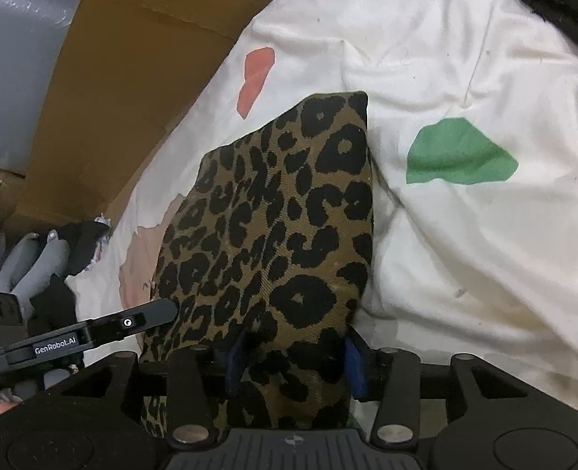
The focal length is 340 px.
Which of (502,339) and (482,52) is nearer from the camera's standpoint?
(502,339)

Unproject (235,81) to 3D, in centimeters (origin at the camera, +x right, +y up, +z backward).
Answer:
(-5.6, 16.1, -33.6)

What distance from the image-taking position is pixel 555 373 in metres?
0.086

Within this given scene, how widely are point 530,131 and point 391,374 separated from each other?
0.373ft

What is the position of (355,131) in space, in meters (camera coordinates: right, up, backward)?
(0.028, 0.044, -0.140)

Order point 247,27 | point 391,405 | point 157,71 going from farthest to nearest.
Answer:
point 157,71 → point 247,27 → point 391,405

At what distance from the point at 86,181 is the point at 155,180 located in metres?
0.324

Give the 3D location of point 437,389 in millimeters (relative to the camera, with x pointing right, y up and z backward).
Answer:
(41, -42, -82)

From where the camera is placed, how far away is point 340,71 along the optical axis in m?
0.207

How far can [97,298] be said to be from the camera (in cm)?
53.6

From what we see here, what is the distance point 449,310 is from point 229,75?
333mm

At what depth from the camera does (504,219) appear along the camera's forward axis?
0.374ft

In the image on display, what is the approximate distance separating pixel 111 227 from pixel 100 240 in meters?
0.039

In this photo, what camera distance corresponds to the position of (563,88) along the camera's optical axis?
10.3 cm

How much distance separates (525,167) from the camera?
0.368 ft

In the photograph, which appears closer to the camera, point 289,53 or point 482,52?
point 482,52

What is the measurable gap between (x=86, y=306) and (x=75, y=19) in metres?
0.488

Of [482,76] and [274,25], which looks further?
[274,25]

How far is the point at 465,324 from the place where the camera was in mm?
117

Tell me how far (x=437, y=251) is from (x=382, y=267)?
1.08 inches

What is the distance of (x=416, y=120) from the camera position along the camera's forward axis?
160mm

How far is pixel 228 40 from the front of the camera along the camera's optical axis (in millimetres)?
384

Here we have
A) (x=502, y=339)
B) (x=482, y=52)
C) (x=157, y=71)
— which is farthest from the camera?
(x=157, y=71)
